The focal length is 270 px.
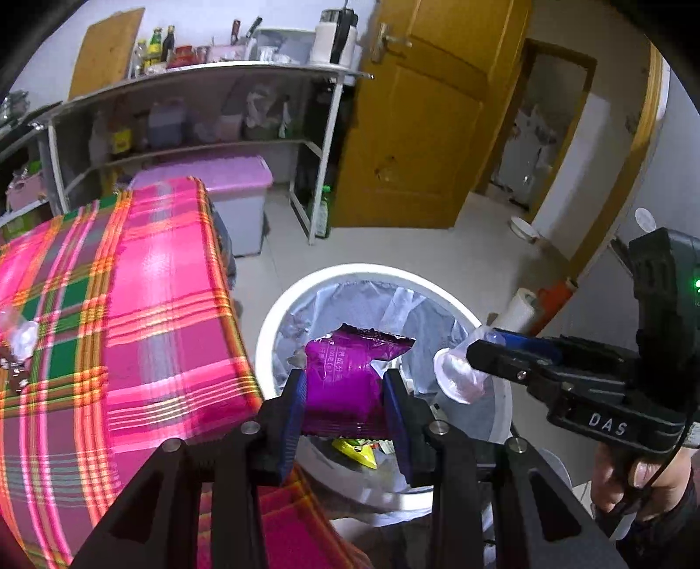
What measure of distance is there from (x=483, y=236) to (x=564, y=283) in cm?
94.9

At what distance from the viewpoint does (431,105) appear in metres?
0.902

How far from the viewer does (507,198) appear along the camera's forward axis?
2616 millimetres

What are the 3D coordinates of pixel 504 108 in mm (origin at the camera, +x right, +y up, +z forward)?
(851, 1066, 967)

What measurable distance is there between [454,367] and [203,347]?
0.179 metres

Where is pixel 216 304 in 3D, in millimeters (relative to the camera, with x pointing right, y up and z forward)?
(-100, 1, 188)

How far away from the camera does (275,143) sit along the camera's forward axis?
1.082m

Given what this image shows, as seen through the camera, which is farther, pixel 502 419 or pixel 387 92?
pixel 387 92

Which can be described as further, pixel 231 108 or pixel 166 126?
pixel 231 108

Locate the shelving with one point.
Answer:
(196, 79)

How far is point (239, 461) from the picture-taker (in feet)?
0.201

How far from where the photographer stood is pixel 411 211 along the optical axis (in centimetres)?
133.9

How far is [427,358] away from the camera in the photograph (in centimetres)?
34.4

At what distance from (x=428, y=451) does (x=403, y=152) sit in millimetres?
1258

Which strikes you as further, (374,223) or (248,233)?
(374,223)

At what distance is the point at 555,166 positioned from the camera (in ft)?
5.126

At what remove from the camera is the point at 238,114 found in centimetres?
82.7

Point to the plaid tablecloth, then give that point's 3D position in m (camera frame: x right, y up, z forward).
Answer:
[144,307], at (-0.160, -0.001, 0.168)

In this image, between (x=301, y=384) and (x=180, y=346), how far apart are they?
104mm
